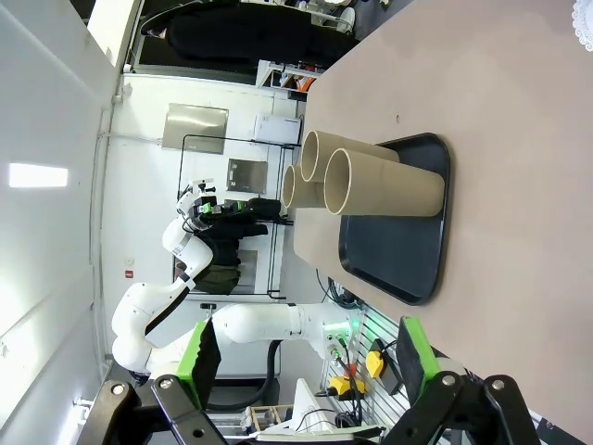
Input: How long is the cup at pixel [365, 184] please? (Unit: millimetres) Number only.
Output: 169
